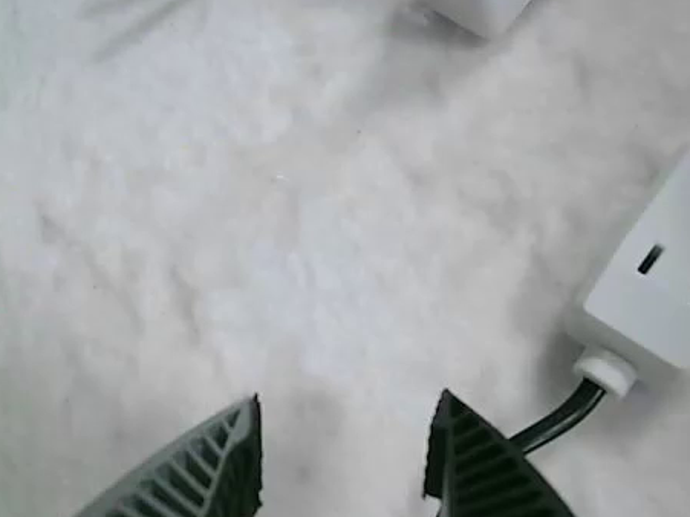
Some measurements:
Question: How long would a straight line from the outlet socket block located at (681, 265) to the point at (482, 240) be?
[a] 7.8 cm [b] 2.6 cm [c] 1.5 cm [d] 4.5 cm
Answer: d

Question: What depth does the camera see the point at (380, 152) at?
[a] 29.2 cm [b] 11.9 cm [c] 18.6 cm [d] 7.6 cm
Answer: c

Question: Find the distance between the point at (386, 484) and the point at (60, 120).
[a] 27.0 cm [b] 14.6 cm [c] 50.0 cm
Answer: b

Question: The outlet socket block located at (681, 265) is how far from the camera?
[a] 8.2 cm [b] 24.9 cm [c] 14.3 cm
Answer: c

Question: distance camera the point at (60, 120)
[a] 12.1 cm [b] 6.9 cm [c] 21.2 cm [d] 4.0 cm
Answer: c

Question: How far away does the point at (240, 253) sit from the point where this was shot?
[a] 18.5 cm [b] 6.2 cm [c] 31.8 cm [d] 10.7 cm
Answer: a

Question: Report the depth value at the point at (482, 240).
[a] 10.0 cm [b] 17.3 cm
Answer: b

